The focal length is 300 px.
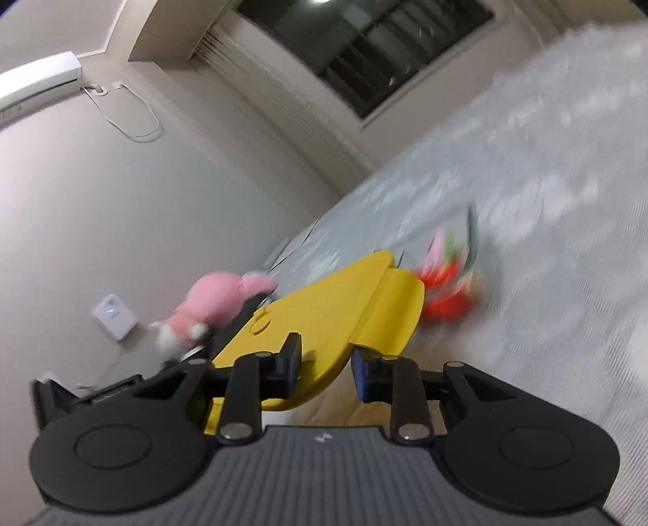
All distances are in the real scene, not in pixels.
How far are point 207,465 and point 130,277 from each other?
1.29m

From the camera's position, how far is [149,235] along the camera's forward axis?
1211 mm

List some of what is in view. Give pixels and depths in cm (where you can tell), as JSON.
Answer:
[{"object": "lid", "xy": [324, 316]}, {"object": "glass container", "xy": [470, 251]}, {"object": "pink plush", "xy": [219, 300], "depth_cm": 98.7}]

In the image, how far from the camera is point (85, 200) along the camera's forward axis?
1.03 metres

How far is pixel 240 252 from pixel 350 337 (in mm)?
1469

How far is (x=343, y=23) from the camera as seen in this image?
1.68m

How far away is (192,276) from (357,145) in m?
1.56

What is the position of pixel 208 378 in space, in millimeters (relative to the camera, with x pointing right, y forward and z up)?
(-35, 84, -33)

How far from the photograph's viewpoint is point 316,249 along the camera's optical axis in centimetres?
105.0

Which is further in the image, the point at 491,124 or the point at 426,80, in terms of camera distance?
the point at 426,80

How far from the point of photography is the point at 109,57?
4.431 feet

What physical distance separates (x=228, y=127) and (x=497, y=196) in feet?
6.55

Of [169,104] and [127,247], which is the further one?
[169,104]

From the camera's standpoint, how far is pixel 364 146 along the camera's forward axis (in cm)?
213.4

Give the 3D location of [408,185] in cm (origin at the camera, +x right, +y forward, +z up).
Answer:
(22.6, 76.5, 23.4)

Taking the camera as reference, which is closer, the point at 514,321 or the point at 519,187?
the point at 514,321

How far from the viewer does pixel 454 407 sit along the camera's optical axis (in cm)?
7.0

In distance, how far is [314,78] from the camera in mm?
1947
